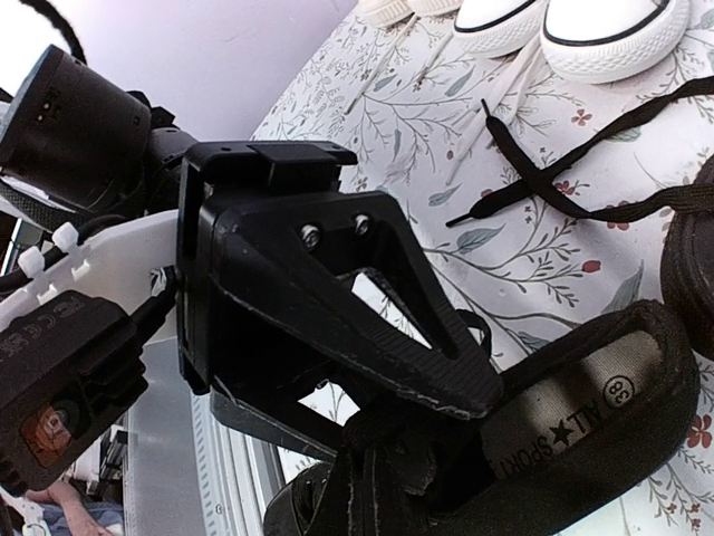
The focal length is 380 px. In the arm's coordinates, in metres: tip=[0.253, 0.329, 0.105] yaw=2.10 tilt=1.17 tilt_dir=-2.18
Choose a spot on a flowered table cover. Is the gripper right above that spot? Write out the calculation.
Flowered table cover: pixel (539, 270)
Spot straight below the gripper: (494, 456)
Gap right in the picture ≈ 0.031 m
Gap up in the picture ≈ 0.085 m
Picture right, in the arm's axes = (cos(yaw), sin(yaw)) = (cos(2.10), sin(2.10)) = (-0.505, 0.863)
Picture up, in the arm's axes = (-sin(yaw), cos(yaw)) = (-0.863, -0.505)
Move = gap right · picture right + gap up · picture up = 0.031 · (-0.505, 0.863) + 0.085 · (-0.863, -0.505) = (-0.089, -0.016) m
Target = tip + move = (0.253, 0.329) + (-0.089, -0.016) = (0.164, 0.313) m
Length of the move = √((-0.089)² + (-0.016)²) = 0.090 m
Lined up (within 0.02 m)? 0.090 ≥ 0.02, so no
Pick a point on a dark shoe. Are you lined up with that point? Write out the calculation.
Dark shoe: pixel (687, 257)
Spot straight below the gripper: (494, 456)
Gap right in the picture ≈ 0.096 m
Gap up in the picture ≈ 0.043 m
Picture right, in the arm's axes = (cos(yaw), sin(yaw)) = (cos(2.10), sin(2.10)) = (-0.505, 0.863)
Picture up, in the arm's axes = (-sin(yaw), cos(yaw)) = (-0.863, -0.505)
Move = gap right · picture right + gap up · picture up = 0.096 · (-0.505, 0.863) + 0.043 · (-0.863, -0.505) = (-0.086, 0.061) m
Target = tip + move = (0.253, 0.329) + (-0.086, 0.061) = (0.167, 0.390) m
Length of the move = √((-0.086)² + 0.061²) = 0.105 m
Lined up (within 0.02 m)? 0.105 ≥ 0.02, so no
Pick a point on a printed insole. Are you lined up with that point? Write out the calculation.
Printed insole: pixel (569, 404)
Spot straight below the gripper: (494, 456)
Gap right in the picture ≈ 0.036 m
Gap up in the picture ≈ 0.015 m
Picture right, in the arm's axes = (cos(yaw), sin(yaw)) = (cos(2.10), sin(2.10)) = (-0.505, 0.863)
Picture up, in the arm's axes = (-sin(yaw), cos(yaw)) = (-0.863, -0.505)
Move = gap right · picture right + gap up · picture up = 0.036 · (-0.505, 0.863) + 0.015 · (-0.863, -0.505) = (-0.031, 0.023) m
Target = tip + move = (0.253, 0.329) + (-0.031, 0.023) = (0.222, 0.352) m
Length of the move = √((-0.031)² + 0.023²) = 0.039 m
Lined up (within 0.02 m)? 0.039 ≥ 0.02, so no
